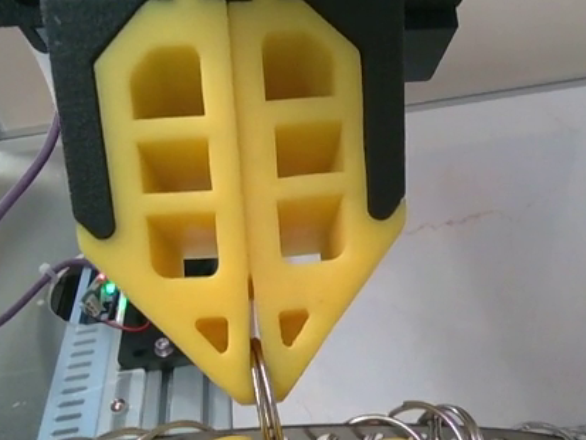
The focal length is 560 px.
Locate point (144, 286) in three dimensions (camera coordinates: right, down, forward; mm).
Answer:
(-23, 10, 85)

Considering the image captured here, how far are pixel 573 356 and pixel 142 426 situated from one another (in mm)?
286

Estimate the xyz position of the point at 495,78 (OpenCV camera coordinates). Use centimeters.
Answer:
(26.6, -18.4, 73.8)

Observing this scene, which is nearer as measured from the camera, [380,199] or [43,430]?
[380,199]

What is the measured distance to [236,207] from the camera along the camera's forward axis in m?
0.08

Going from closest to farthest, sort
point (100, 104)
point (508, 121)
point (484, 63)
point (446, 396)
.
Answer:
1. point (100, 104)
2. point (446, 396)
3. point (508, 121)
4. point (484, 63)

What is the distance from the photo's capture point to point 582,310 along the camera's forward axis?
386 mm

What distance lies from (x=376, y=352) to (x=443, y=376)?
1.89 inches

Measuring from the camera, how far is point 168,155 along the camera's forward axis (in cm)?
8.6

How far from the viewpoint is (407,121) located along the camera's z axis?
0.62 m

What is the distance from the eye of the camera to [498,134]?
580 millimetres

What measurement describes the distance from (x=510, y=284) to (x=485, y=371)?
0.09 m

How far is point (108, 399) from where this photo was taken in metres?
0.37

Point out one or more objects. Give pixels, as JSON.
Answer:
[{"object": "keyring", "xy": [266, 420]}]

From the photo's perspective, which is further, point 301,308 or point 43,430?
point 43,430

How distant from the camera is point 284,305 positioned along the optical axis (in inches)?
3.41

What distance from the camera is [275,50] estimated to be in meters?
0.09

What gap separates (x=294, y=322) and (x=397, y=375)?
0.29 meters
